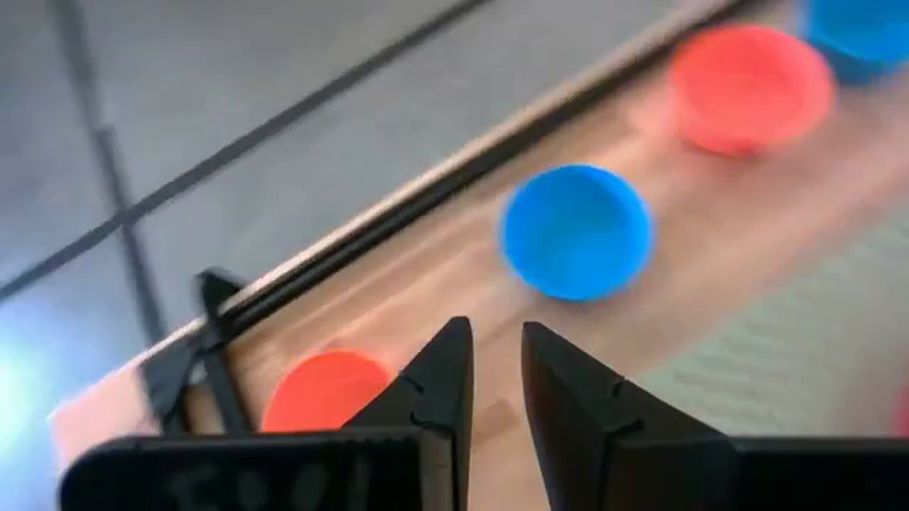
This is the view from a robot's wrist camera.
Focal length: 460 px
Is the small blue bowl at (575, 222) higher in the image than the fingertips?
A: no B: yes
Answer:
B: yes
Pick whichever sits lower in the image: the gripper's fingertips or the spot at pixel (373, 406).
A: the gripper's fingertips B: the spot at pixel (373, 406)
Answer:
B: the spot at pixel (373, 406)
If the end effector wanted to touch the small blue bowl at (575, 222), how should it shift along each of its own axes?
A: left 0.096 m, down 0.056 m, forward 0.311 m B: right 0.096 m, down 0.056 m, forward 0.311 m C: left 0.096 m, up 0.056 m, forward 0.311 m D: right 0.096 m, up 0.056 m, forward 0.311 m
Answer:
B: right 0.096 m, down 0.056 m, forward 0.311 m
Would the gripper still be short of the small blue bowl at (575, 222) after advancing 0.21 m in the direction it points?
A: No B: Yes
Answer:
B: Yes
